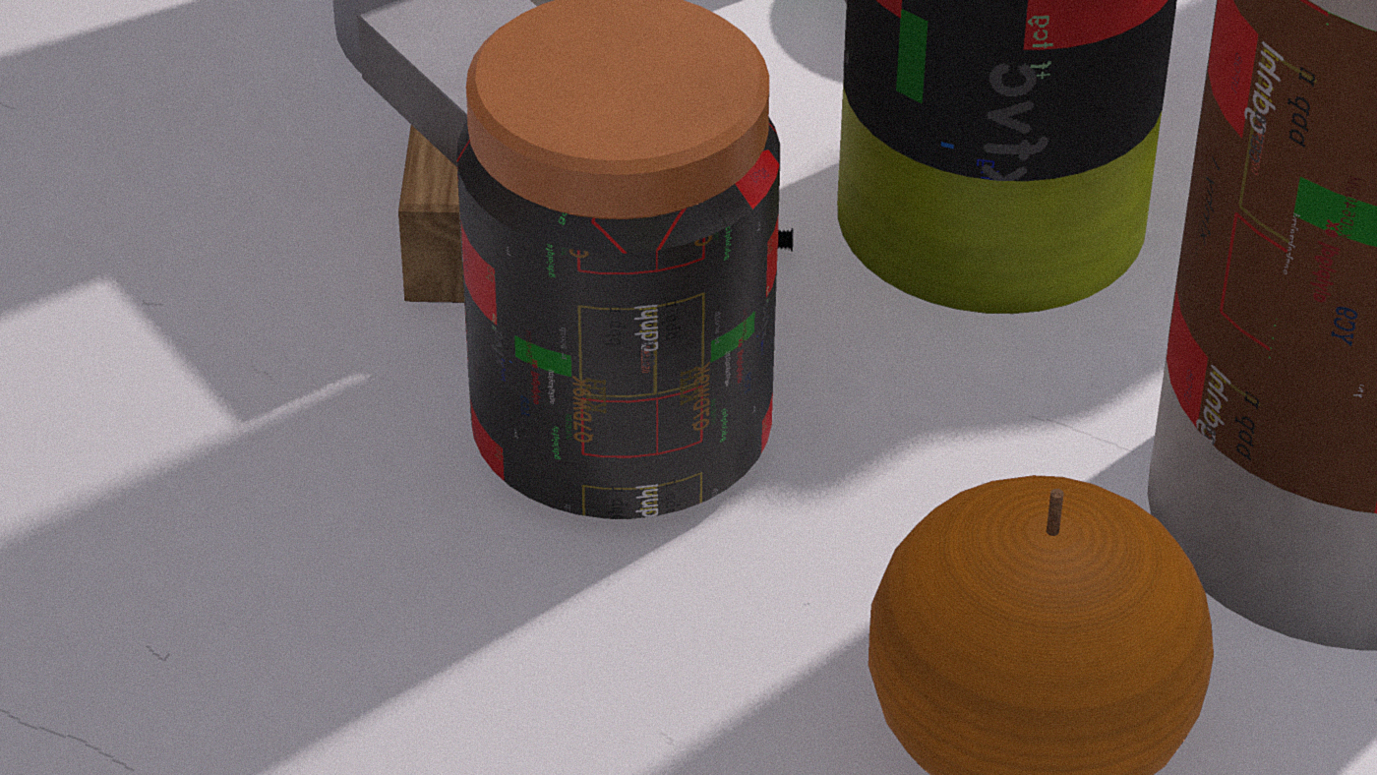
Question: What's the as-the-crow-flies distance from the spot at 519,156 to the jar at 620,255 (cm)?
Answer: Approx. 2.8 centimetres

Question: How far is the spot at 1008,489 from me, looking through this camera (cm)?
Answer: Approx. 61.4 centimetres

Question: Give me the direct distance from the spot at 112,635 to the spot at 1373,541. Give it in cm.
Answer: Approx. 26.4 centimetres

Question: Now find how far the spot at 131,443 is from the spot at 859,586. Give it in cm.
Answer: Approx. 16.8 centimetres

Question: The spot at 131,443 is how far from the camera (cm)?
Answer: Approx. 70.9 centimetres

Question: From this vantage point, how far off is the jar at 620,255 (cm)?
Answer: Approx. 63.4 centimetres

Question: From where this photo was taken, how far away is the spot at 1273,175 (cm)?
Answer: Approx. 60.0 centimetres

